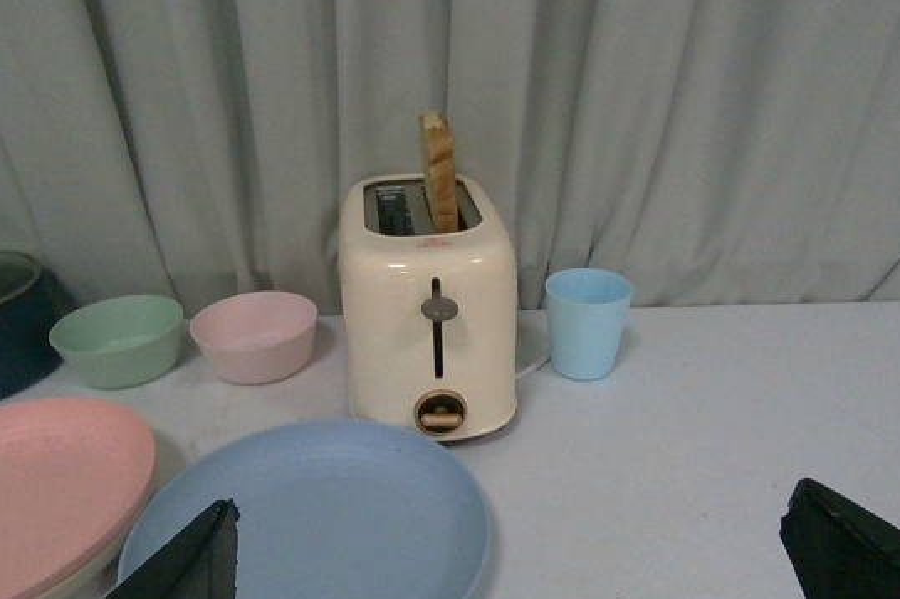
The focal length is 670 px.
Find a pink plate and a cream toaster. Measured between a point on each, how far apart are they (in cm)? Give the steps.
Pink plate: pixel (15, 497), depth ≈ 48.7 cm
Cream toaster: pixel (430, 299), depth ≈ 45.0 cm
Gap in the image plane ≈ 33.6 cm
Depth gap = 48.7 - 45.0 = 3.7 cm
Straight-line distance = sqrt(gap in the image plane^2 + depth gap^2) = sqrt(33.6^2 + 3.7^2) = 33.8 cm
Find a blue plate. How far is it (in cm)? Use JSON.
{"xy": [366, 522], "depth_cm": 45.6}
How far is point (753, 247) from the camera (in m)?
0.69
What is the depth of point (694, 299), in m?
0.73
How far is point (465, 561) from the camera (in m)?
0.41
